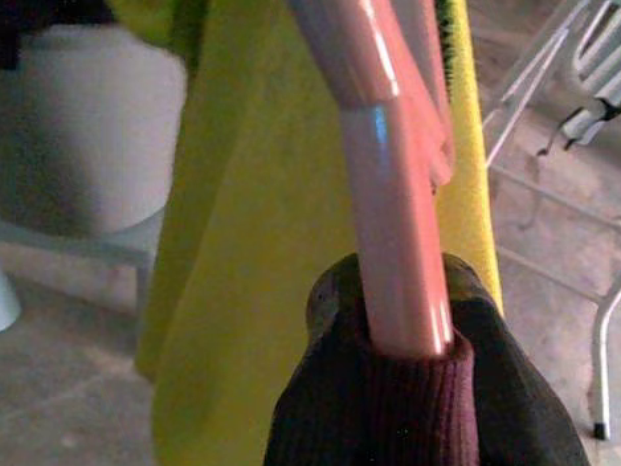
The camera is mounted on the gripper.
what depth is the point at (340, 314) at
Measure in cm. 6.7 cm
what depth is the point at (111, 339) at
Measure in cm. 90.3 cm
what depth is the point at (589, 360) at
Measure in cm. 101.9 cm
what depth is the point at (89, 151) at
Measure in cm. 53.7 cm
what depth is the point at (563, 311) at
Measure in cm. 107.9 cm
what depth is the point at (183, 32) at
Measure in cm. 21.8 cm
